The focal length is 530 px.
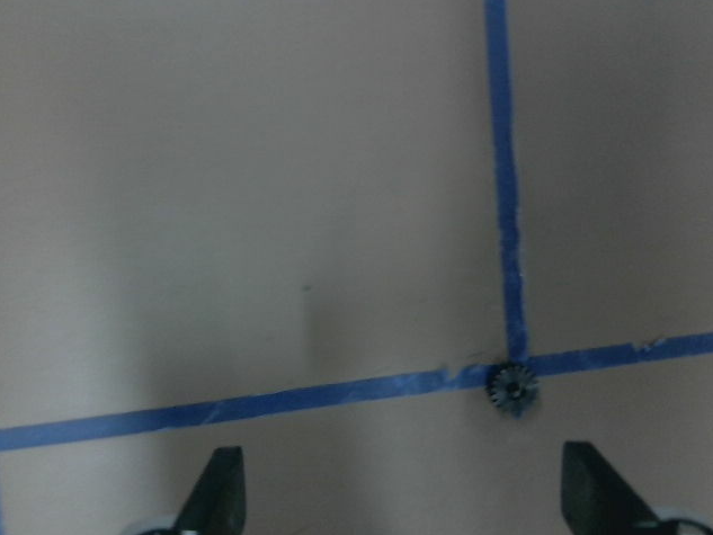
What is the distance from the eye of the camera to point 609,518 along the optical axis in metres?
0.107

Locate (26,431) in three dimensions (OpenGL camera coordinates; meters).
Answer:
(-0.147, -0.073, -0.237)

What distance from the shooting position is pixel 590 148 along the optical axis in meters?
0.232

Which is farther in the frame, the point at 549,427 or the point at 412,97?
the point at 549,427

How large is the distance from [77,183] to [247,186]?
0.071m

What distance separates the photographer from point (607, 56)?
228mm

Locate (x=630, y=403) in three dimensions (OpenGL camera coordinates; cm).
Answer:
(13.0, -6.5, -24.8)

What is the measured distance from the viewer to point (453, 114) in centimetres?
22.8

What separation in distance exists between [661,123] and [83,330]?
0.891 ft

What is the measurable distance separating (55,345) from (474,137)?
8.06 inches

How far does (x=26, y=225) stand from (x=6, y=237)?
0.39 inches

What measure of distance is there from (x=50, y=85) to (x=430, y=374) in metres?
0.205

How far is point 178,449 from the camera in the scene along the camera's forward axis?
24.1 centimetres

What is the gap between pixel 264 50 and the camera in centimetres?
22.1

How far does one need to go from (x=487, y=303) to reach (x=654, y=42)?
0.136 meters

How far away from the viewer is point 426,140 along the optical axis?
22.9 cm

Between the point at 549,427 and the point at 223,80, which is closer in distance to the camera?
the point at 223,80

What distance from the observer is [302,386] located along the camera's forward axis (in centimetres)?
23.9

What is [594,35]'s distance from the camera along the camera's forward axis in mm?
226

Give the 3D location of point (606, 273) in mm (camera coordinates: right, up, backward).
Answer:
(115, -3, -239)
